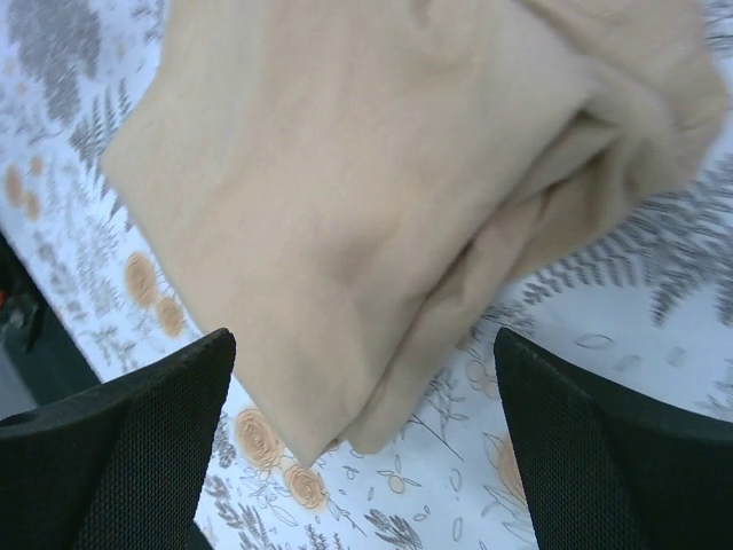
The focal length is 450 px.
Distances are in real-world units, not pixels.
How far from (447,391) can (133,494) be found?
14.4 centimetres

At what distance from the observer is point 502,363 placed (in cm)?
13.9

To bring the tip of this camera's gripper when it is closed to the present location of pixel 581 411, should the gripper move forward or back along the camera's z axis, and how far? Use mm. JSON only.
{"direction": "back", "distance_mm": 62}

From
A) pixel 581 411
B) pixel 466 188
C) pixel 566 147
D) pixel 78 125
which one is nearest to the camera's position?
pixel 581 411

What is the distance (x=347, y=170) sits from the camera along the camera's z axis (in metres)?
0.185

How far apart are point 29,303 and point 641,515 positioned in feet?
1.680

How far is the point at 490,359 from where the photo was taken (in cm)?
19.1

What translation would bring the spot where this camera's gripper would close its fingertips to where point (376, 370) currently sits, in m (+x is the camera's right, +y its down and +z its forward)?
(0.005, 0.017, 0.032)

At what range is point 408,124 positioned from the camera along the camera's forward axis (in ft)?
0.558

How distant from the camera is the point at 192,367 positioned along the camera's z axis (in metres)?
0.114

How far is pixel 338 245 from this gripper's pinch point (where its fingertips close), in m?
0.053

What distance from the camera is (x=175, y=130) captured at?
0.808 feet

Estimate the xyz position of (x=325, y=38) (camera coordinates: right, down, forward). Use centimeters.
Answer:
(-1.7, -9.9, 18.3)

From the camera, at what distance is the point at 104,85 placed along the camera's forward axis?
32.2 centimetres

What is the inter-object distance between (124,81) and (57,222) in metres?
0.153

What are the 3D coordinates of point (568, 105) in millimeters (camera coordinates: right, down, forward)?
(59, -51, 131)

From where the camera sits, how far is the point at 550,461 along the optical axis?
103mm

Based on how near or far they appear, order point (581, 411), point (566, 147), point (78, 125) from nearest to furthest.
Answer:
1. point (581, 411)
2. point (566, 147)
3. point (78, 125)

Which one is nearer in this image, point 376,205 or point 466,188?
point 466,188

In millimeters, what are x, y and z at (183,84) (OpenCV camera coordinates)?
(-99, -106, 242)

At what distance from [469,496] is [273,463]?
125mm

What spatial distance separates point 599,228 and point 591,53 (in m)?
0.063

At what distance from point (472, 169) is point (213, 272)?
13.7 centimetres

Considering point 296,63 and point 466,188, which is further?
point 296,63

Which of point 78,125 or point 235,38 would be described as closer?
point 235,38

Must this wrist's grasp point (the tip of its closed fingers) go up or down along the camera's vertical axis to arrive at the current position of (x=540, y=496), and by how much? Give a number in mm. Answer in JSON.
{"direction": "down", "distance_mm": 34}

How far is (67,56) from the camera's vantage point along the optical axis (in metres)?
0.345
